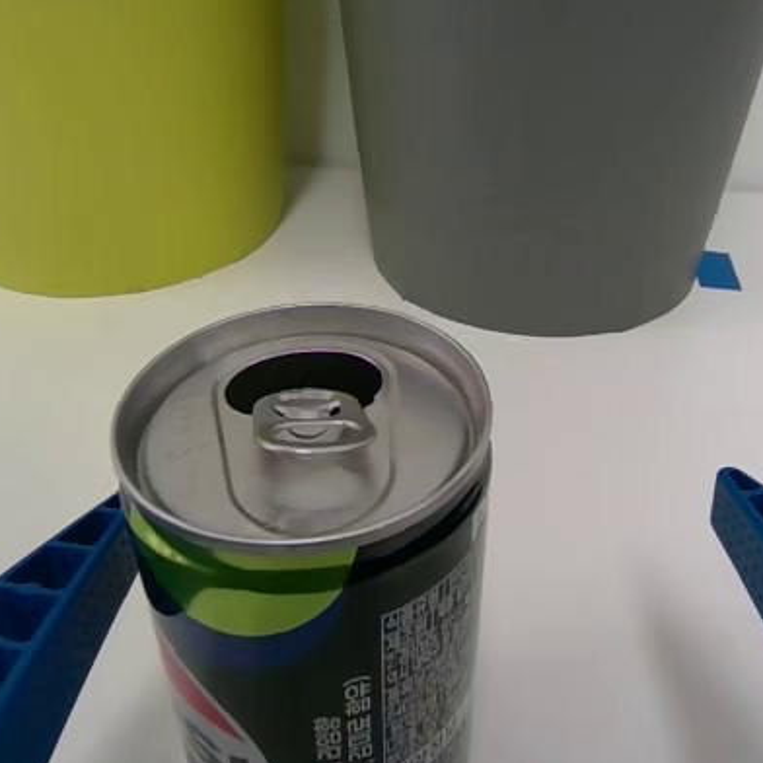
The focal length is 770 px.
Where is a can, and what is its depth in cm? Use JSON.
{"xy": [310, 538], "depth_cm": 8.7}
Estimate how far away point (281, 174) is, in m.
0.39
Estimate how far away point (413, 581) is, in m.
0.10
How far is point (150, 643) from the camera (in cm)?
18.4
